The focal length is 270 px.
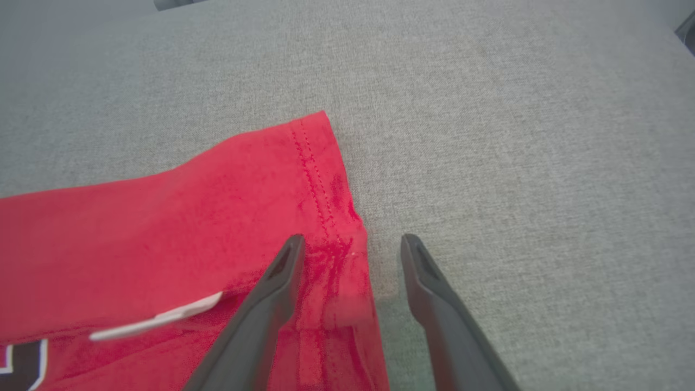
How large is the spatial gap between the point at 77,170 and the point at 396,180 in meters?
0.172

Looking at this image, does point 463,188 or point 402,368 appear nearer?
point 402,368

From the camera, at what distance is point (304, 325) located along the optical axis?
0.101 metres

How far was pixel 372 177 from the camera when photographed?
4.99 inches

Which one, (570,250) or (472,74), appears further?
(472,74)

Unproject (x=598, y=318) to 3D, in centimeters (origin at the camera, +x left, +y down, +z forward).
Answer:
(-9.8, 3.9, 10.1)

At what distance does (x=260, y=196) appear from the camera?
0.118 meters

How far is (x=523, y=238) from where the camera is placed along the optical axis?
4.45 inches

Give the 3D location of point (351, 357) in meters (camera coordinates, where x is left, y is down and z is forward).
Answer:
(-0.001, 0.050, 0.096)

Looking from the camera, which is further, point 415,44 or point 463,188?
point 415,44

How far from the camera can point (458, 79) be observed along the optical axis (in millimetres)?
147

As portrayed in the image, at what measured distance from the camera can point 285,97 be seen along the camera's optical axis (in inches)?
5.89

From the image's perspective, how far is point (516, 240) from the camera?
0.113 metres

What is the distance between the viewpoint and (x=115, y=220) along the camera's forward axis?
0.123m

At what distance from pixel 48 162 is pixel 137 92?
64 millimetres

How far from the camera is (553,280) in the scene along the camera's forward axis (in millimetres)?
107

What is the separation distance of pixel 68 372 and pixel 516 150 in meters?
0.213

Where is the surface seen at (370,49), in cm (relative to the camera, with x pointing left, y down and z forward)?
(-1.3, -10.2, 16.1)

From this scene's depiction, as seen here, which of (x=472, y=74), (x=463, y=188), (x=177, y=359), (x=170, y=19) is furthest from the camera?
(x=170, y=19)

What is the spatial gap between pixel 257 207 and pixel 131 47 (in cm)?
18.2

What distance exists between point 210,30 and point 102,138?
10.4cm

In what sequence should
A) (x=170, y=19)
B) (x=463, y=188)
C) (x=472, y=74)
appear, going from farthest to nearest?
(x=170, y=19), (x=472, y=74), (x=463, y=188)

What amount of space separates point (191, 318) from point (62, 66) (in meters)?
0.232
